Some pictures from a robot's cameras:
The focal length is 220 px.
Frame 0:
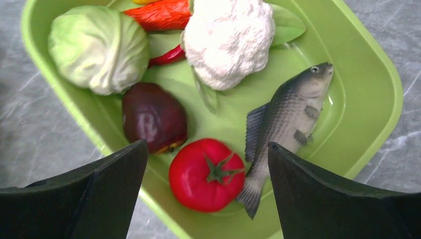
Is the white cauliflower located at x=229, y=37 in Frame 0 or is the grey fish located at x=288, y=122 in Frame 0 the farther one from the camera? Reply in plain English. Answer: I think the grey fish.
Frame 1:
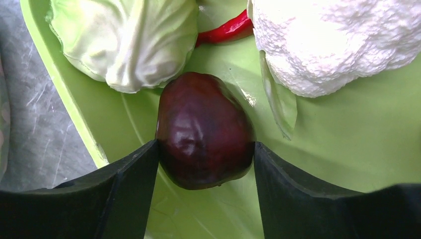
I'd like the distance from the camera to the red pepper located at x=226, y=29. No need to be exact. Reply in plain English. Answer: It's about 176 millimetres away.
